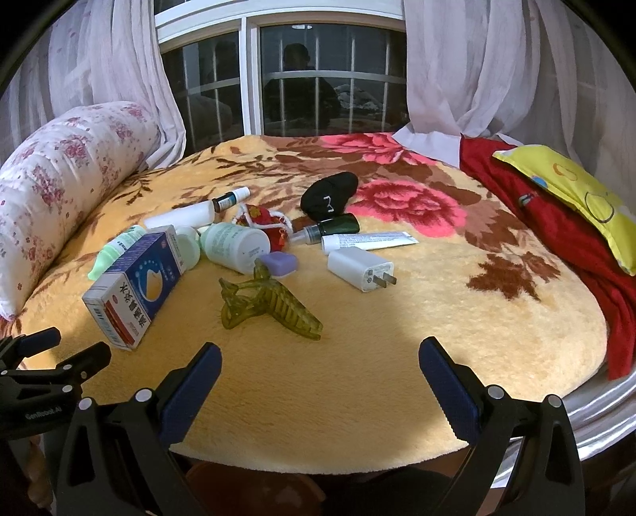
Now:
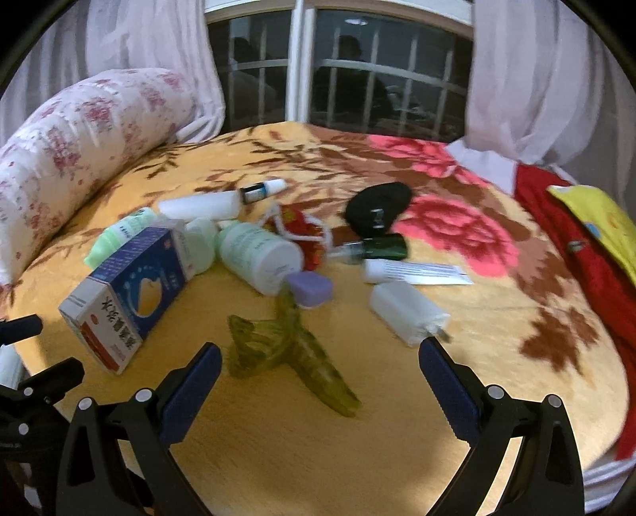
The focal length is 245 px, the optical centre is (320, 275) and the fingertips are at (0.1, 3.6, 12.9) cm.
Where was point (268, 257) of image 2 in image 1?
[243, 241]
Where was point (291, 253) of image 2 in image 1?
[261, 237]
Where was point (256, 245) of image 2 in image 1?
[232, 235]
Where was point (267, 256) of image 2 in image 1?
[242, 240]
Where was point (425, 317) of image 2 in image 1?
[371, 265]
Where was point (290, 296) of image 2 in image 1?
[264, 270]
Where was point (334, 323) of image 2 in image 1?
[300, 284]
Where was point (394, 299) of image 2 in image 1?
[347, 258]
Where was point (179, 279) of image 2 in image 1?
[174, 272]
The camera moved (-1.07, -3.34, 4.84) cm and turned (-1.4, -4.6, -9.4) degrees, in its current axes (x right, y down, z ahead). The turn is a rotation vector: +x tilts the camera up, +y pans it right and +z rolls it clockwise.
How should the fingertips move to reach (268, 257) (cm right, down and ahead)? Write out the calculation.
In image 1: (243, 241)
Lens distortion: small
Without the rotation = (243, 241) rotated by (1.4, 4.6, 9.4) degrees = (271, 225)
Shift in y = 225 − 257 = -32 px
Pixels from centre = 225 − 275 = -50 px
Depth = (focal length × move down − pixels from centre × move ahead) ÷ shift = (245 × (-3.34) − (-50) × 4.84) ÷ (-32) = (-818.3 − (-242)) ÷ (-32) = -576.3 ÷ (-32) = 18.0 cm
Right of the camera = (x − centre x) × depth ÷ focal length = (268 − 320) × 18.0 ÷ 245 = -3.8 cm
Down from the camera = (y − centre y) × depth ÷ focal length = (257 − 275) × 18.0 ÷ 245 = -1.3 cm
From the fingertips = (right, down, depth) − fingertips = (-3.8, -1.3, 18.0) − (0.1, 3.6, 12.9) = (-3.9, -4.9, 5.1) cm
Would closing now pinch that exact spot? no
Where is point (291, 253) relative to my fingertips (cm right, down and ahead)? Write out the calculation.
In image 1: (261, 237)
Lens distortion: small
Without the rotation = (261, 237) rotated by (1.4, 4.6, 9.4) degrees = (289, 224)
Shift in y = 224 − 253 = -29 px
Pixels from centre = 224 − 275 = -51 px
Depth = (focal length × move down − pixels from centre × move ahead) ÷ shift = (245 × (-3.34) − (-51) × 4.84) ÷ (-29) = (-818.3 − (-246.84)) ÷ (-29) = -571.46 ÷ (-29) = 19.7 cm
Right of the camera = (x − centre x) × depth ÷ focal length = (291 − 320) × 19.7 ÷ 245 = -2.3 cm
Down from the camera = (y − centre y) × depth ÷ focal length = (253 − 275) × 19.7 ÷ 245 = -1.8 cm
From the fingertips = (right, down, depth) − fingertips = (-2.3, -1.8, 19.7) − (0.1, 3.6, 12.9) = (-2.4, -5.4, 6.8) cm
Would closing now pinch that exact spot? no
